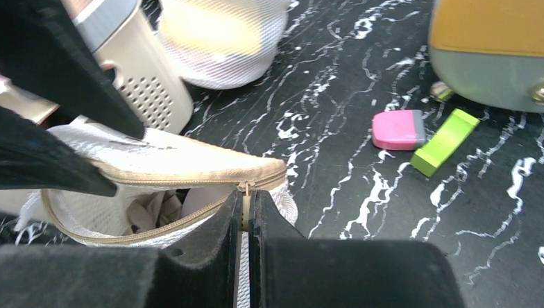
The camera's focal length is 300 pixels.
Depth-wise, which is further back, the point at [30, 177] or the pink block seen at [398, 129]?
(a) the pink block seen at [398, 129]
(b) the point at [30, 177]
(a)
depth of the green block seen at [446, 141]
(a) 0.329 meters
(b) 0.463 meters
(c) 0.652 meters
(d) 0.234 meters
(a)
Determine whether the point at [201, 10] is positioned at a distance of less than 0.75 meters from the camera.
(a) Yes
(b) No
(a)
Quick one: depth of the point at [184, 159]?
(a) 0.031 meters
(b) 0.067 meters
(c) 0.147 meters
(c)
